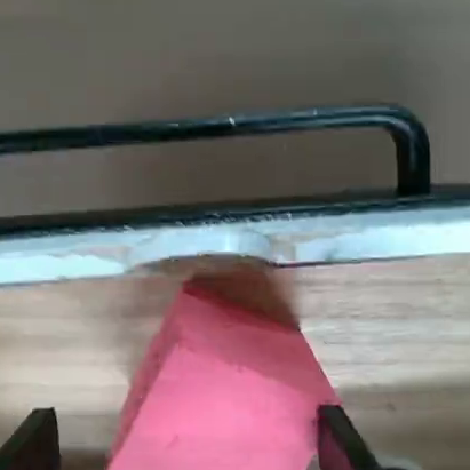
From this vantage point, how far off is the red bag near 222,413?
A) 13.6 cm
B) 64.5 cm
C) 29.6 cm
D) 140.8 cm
A
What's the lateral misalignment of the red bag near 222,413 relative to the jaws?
right by 1.0 cm
